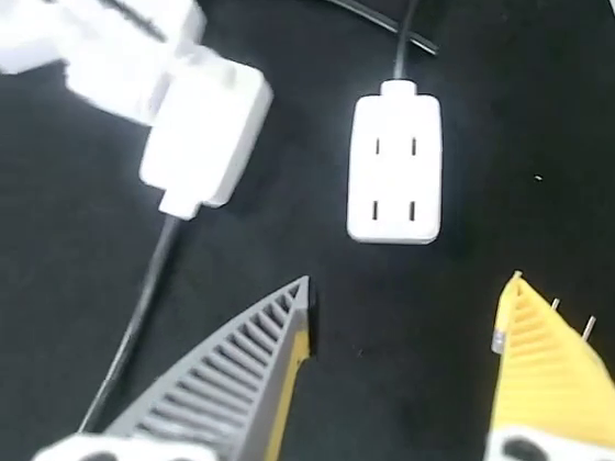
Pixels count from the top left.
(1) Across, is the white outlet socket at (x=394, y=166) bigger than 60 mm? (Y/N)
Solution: N
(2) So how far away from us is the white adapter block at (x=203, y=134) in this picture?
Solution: The white adapter block at (x=203, y=134) sits about 167 mm away.
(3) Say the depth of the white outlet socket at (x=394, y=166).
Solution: The white outlet socket at (x=394, y=166) sits about 163 mm away.
